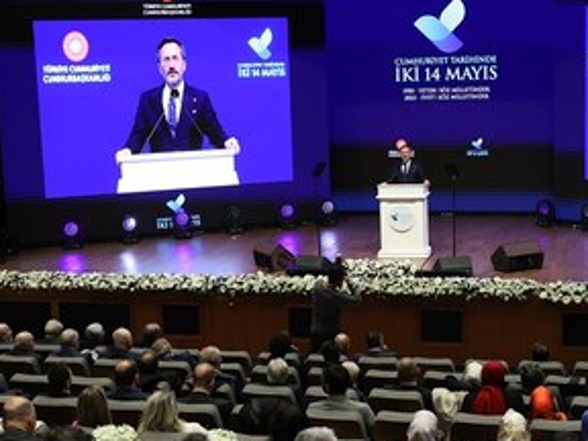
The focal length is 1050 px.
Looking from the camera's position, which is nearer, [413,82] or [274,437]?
[274,437]

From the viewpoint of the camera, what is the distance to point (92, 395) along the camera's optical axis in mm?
5671

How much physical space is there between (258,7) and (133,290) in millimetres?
5802

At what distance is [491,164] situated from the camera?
53.0ft

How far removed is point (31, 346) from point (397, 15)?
31.0 ft

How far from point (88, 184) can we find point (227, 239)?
2.11 m

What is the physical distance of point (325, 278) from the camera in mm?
10548

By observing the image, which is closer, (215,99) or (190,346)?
(190,346)

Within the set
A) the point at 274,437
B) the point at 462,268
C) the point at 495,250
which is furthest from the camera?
the point at 495,250

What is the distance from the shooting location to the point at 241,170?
614 inches

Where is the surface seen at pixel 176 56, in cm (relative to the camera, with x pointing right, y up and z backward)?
(-167, 235, -1513)

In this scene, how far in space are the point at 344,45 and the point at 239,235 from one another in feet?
11.6

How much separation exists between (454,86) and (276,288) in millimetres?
6465

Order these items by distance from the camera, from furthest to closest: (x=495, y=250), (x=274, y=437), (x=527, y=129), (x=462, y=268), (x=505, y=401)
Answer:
1. (x=527, y=129)
2. (x=495, y=250)
3. (x=462, y=268)
4. (x=505, y=401)
5. (x=274, y=437)

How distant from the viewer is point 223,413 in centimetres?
665

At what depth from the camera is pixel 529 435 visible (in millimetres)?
5570

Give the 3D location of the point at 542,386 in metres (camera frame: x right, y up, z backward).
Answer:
(1.63, -1.09, -6.80)

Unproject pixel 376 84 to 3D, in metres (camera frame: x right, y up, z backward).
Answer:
(1.30, 2.13, -16.43)

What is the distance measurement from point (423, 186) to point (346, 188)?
4.30m

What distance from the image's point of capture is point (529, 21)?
51.1 ft

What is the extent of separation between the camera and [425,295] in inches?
412

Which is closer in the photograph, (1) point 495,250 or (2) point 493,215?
(1) point 495,250

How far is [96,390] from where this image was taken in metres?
5.69
